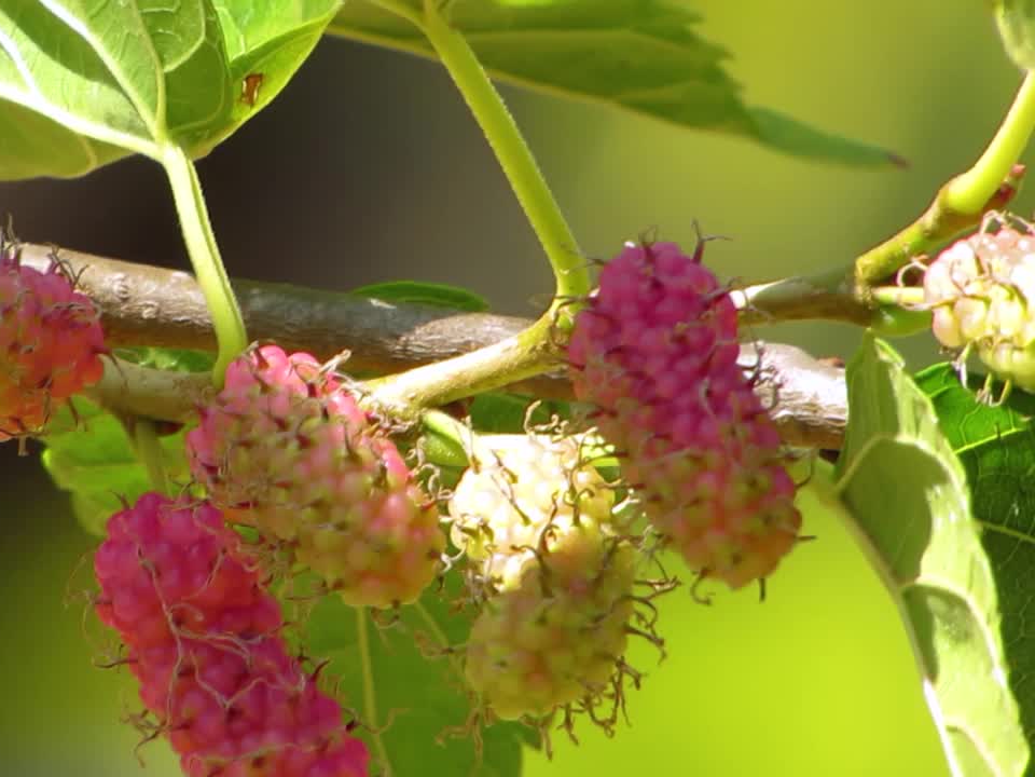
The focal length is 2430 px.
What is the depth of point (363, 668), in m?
0.220
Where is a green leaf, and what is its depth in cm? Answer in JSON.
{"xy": [927, 561], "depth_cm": 15.8}
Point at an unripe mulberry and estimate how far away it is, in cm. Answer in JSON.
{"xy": [685, 413], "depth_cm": 15.7}
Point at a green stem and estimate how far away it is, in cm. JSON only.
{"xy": [206, 257], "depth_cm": 18.9}
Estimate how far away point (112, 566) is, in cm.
17.4
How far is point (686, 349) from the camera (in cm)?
15.9
